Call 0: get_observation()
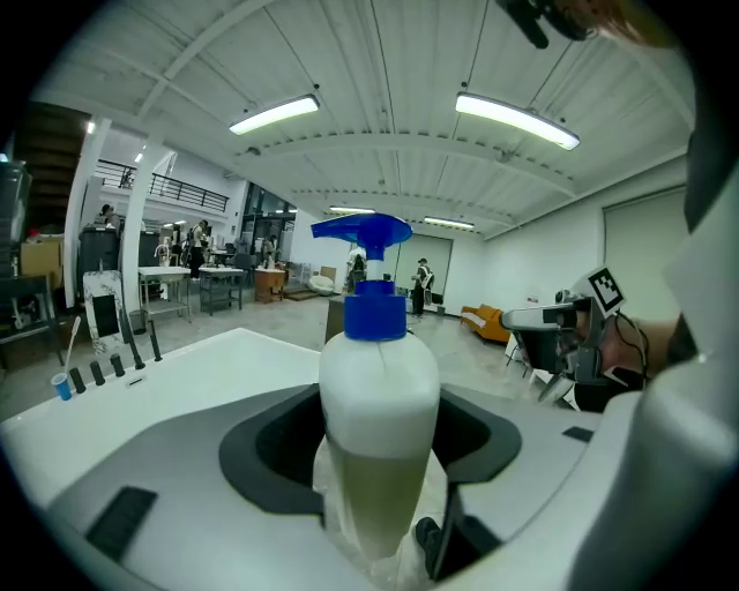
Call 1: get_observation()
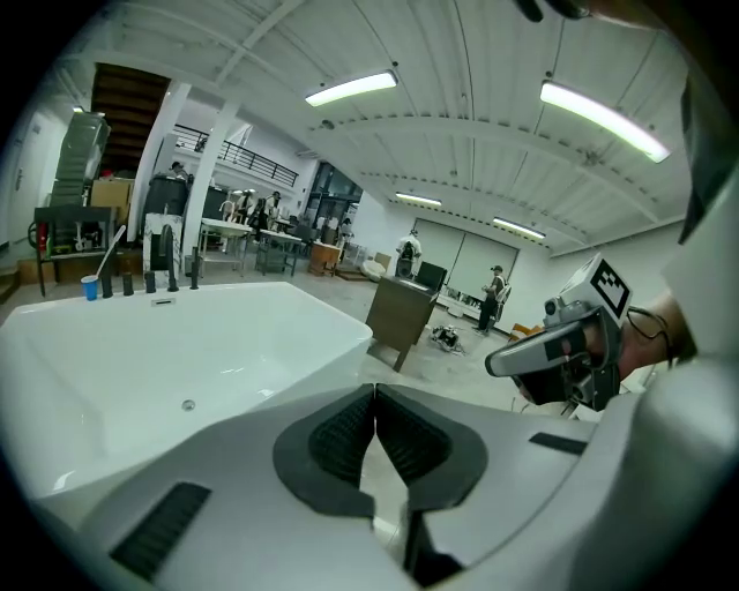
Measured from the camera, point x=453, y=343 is 2.49 m away.
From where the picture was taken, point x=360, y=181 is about 4.24 m away.
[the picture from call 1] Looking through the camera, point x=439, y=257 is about 5.48 m away.
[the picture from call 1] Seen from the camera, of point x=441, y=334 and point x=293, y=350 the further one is point x=441, y=334.
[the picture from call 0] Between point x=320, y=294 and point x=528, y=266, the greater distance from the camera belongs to point x=320, y=294.
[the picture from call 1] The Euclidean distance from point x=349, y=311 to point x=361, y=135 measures 3.12 m.
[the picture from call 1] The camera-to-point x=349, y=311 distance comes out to 2.70 m.
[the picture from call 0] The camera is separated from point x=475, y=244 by 5.29 m.
